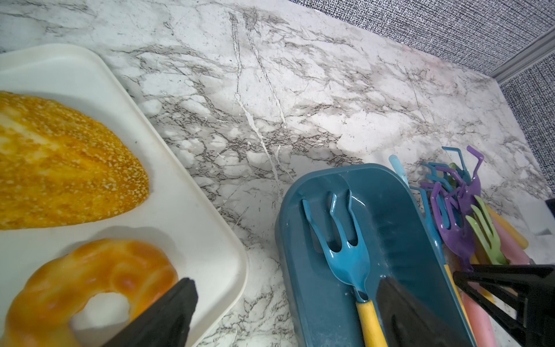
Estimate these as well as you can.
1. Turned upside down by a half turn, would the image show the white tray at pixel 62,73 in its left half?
no
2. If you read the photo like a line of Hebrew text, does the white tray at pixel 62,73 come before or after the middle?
after
